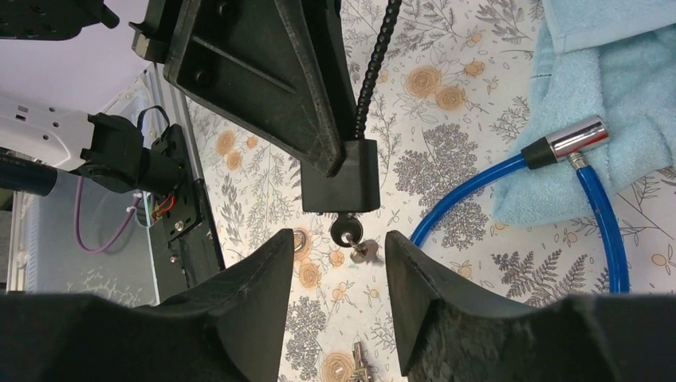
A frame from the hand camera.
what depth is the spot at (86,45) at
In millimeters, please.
Somewhere near 620 millimeters.
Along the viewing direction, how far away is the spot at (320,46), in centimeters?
About 16.0 centimeters.
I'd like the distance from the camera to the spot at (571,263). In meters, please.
Somewhere near 0.281 meters.
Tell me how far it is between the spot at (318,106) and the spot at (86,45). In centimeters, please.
Best guess: 70.3 centimeters.
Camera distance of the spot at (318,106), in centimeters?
Depth: 13.8 centimeters.
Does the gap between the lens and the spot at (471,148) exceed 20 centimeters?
Yes.
